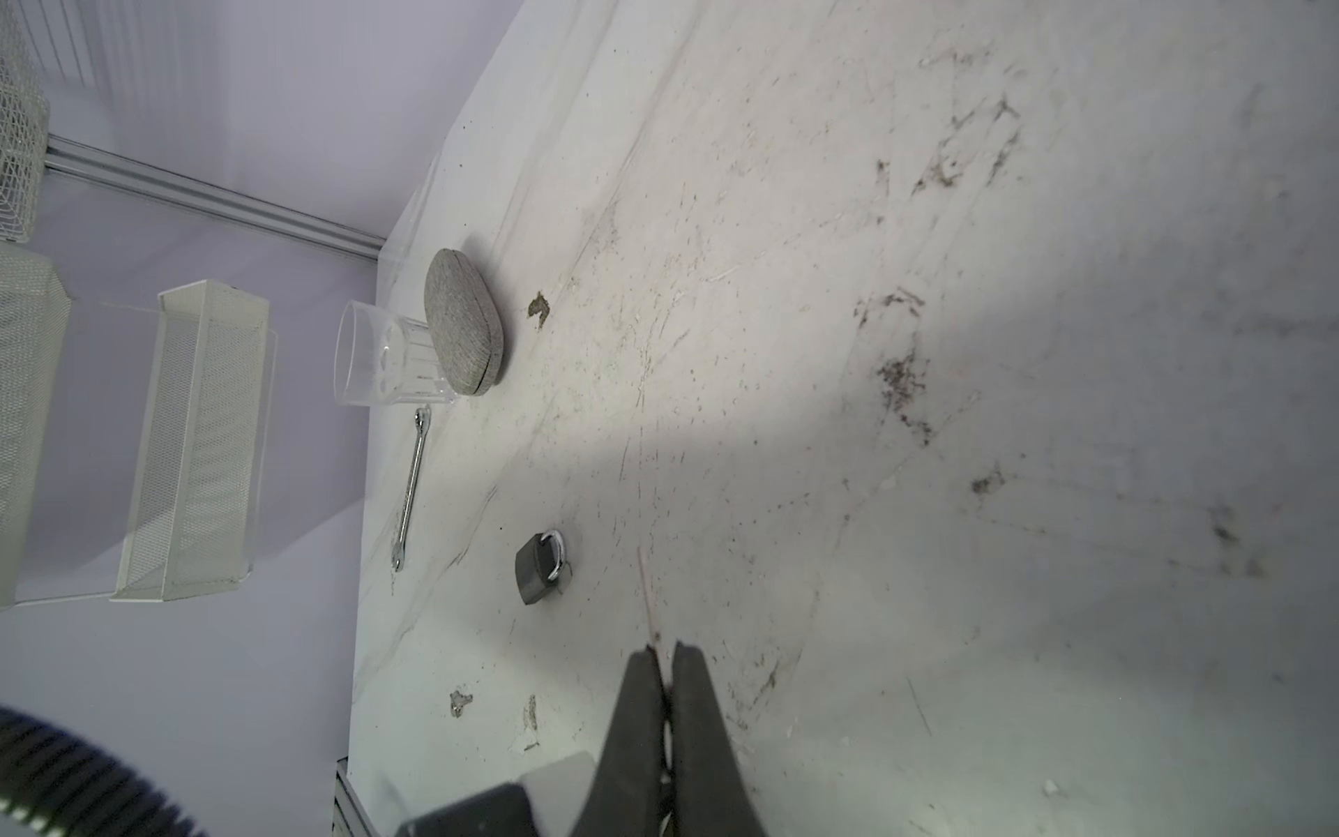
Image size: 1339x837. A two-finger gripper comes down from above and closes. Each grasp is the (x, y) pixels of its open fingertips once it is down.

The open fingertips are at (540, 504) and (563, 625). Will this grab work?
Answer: Yes

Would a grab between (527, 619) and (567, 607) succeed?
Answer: No

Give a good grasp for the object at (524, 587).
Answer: [[529, 515], [560, 626]]

